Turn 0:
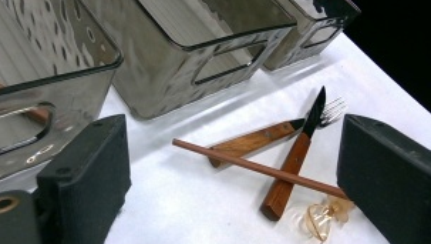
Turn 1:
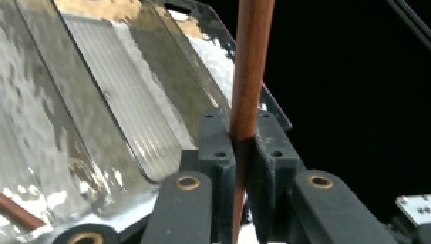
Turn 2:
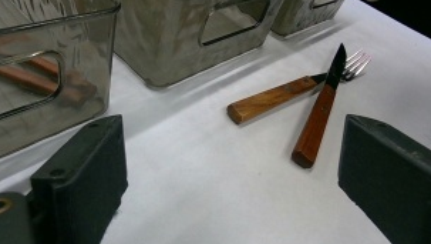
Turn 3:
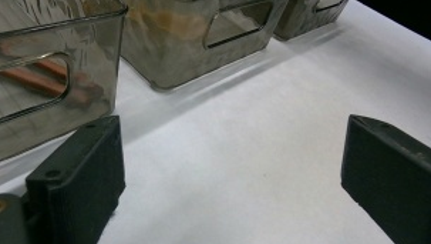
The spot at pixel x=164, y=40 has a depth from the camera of twenty centimetres.
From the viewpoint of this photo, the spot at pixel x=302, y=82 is thirty centimetres away.
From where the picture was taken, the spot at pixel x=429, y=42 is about fifty centimetres away.
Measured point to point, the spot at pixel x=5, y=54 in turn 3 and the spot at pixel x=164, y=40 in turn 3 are ten centimetres apart.
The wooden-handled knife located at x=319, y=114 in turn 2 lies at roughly twenty-five centimetres from the camera.
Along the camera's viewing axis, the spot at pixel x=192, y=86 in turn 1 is thirty-eight centimetres out.
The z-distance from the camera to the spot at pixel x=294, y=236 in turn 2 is eighteen centimetres.
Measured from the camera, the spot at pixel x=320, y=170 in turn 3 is twenty-two centimetres away.
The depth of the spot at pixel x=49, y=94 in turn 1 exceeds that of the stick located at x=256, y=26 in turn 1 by fifteen centimetres.
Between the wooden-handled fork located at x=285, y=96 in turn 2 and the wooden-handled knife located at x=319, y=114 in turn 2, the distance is three centimetres.
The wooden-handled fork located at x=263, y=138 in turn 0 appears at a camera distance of twenty-seven centimetres.
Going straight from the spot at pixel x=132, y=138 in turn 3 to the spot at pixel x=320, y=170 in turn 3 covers thirteen centimetres.
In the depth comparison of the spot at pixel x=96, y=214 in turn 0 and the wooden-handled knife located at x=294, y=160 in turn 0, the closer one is the spot at pixel x=96, y=214 in turn 0.
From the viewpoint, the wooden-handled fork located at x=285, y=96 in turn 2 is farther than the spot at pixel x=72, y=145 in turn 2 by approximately eighteen centimetres.
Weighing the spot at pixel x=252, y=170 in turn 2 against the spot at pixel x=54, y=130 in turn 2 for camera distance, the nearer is the spot at pixel x=54, y=130 in turn 2.
